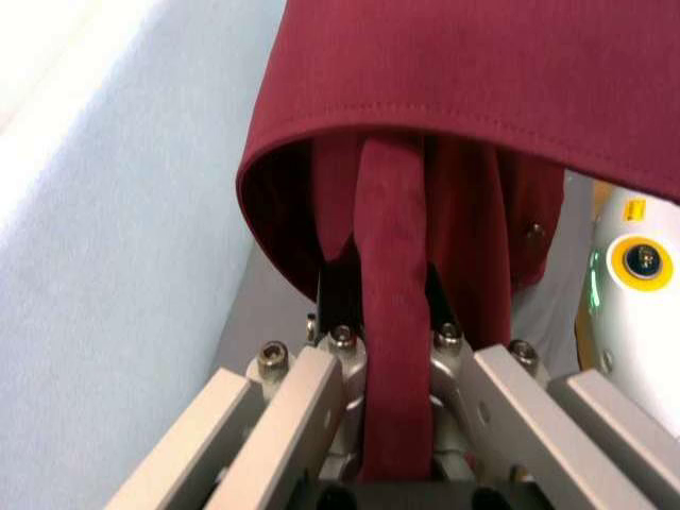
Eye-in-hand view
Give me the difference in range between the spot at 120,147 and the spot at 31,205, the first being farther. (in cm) How much farther the spot at 120,147 is than the spot at 31,205 from the camera: 8.1 cm.
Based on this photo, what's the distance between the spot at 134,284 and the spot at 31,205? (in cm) The estimated distance from the spot at 31,205 to the spot at 134,284 is 14.7 cm.
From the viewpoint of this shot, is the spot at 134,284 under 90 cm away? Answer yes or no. yes
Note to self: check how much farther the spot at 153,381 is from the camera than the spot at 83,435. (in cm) Relative to the camera, the spot at 153,381 is deeper than the spot at 83,435 by 8.6 cm.
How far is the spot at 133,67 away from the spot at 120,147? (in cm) The distance from the spot at 133,67 to the spot at 120,147 is 9.9 cm.
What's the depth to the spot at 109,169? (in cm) Looking through the camera, the spot at 109,169 is about 49.9 cm away.
